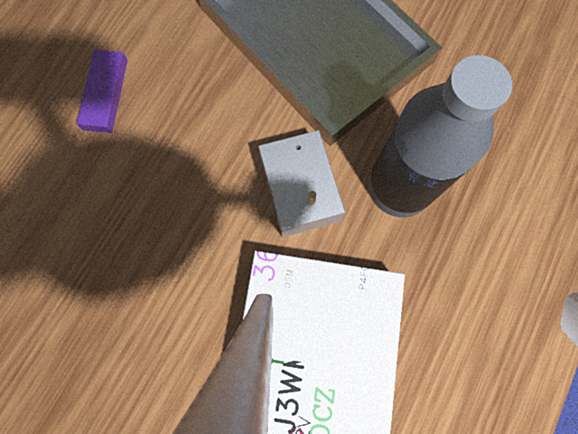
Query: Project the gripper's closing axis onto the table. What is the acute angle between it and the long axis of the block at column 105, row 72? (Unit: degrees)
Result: 84
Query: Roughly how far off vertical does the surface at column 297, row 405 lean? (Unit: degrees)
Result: 90
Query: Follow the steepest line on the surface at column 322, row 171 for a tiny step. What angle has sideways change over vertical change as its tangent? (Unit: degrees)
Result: 90
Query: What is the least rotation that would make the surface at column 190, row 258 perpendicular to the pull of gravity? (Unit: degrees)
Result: 0
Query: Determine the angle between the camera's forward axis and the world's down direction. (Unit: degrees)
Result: 14
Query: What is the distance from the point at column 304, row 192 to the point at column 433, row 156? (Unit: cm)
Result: 11
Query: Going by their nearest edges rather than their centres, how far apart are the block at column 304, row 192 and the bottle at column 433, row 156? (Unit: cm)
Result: 3
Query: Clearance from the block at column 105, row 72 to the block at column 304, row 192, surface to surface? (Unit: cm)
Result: 13
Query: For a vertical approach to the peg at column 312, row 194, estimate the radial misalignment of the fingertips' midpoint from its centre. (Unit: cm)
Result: 9
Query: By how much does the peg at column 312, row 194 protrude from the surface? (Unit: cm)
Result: 2
